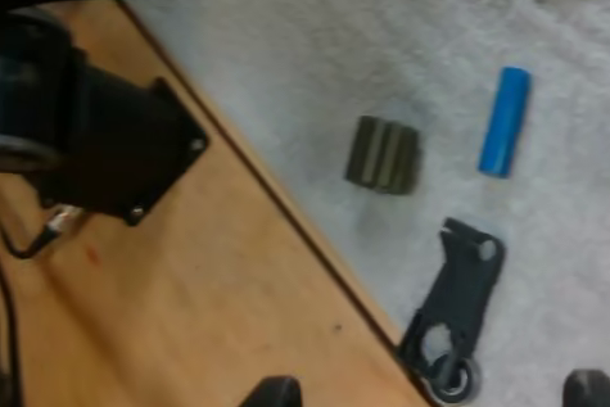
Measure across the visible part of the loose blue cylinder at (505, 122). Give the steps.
True size ≈ 6.5 cm
Edges: (492, 174), (519, 69)
Size in the image = √((519 − 492)² + (174 − 69)²) = 108 px
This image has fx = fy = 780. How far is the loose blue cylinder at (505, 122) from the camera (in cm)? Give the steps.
Depth = focal length × true size ÷ size in the image = 780 × 6.5 ÷ 108 = 46.9 cm
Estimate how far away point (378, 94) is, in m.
0.522
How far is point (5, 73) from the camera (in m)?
0.460
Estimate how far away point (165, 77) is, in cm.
61.3
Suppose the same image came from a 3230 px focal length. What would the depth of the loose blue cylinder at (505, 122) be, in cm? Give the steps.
Depth = focal length × true size ÷ size in the image = 3230 × 6.5 ÷ 108 = 194.4 cm
